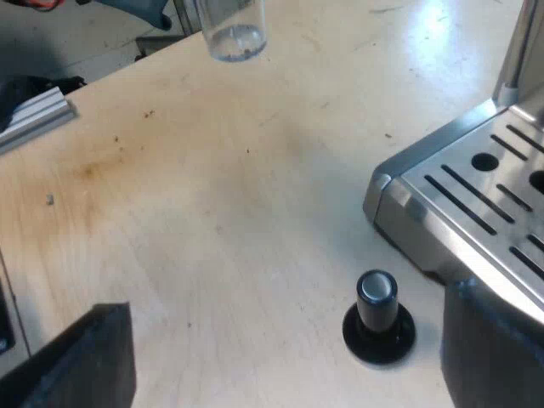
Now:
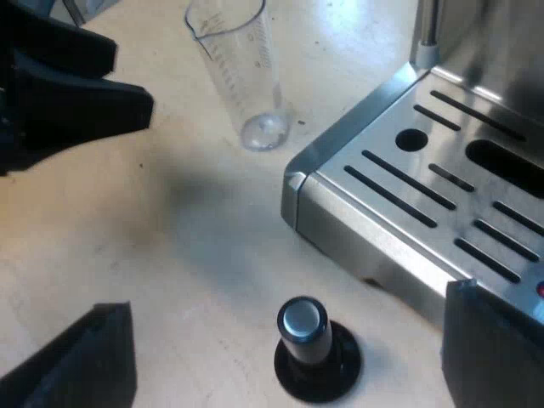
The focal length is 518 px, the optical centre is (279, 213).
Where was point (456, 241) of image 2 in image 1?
[511, 249]
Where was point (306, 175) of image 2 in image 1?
[391, 178]
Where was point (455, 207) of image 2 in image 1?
[513, 222]
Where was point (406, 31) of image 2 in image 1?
[492, 70]
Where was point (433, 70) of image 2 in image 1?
[511, 108]
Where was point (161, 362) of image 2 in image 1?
[250, 309]
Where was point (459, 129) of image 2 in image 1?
[526, 159]
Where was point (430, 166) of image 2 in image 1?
[498, 185]
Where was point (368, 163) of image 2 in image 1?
[445, 175]
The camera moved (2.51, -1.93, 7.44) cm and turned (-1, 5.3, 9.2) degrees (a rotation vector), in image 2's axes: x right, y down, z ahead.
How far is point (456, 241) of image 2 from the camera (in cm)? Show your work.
Same point in image 1: (511, 249)
Lens distortion: small
With the camera's turn undone = (511, 249) rotated by (1, -5.3, -9.2) degrees = (458, 206)
Shift in y = 206 - 241 = -35 px
Pixels from centre = 206 - 213 = -7 px
Depth = (focal length * move down - pixels from centre * move ahead) / shift = (518 * (-1.93) - (-7) * 7.44) / (-35) = (-999.74 - (-52.08)) / (-35) = -947.66 / (-35) = 27.1 cm
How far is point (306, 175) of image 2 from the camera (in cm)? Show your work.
Same point in image 1: (391, 178)
Lens distortion: small
With the camera's turn undone = (391, 178) rotated by (1, -5.3, -9.2) degrees = (334, 156)
Shift in x = 334 - 306 = 28 px
Pixels from centre = 334 - 279 = 55 px
Depth = (focal length * move right - pixels from centre * move ahead) / shift = (518 * 2.51 - 55 * 7.44) / 28 = (1300.18 - 409.2) / 28 = 890.98 / 28 = 31.8 cm
